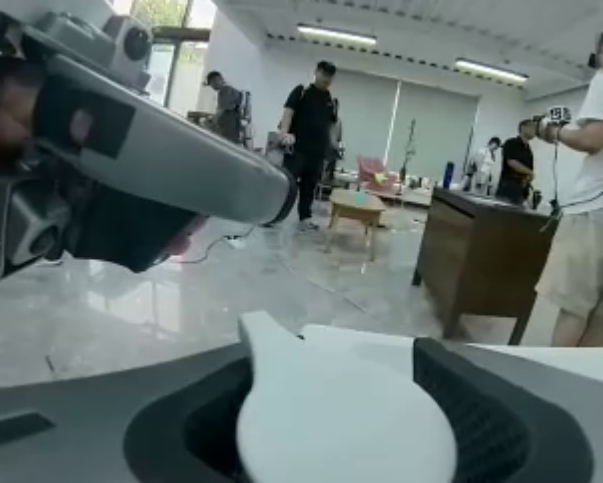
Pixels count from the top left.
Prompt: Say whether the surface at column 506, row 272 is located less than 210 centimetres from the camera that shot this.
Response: Yep

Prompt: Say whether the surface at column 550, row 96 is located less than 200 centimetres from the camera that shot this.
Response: Nope

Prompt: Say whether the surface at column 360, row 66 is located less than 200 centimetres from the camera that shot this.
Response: Nope

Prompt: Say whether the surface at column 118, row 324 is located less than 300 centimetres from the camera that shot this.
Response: Yep

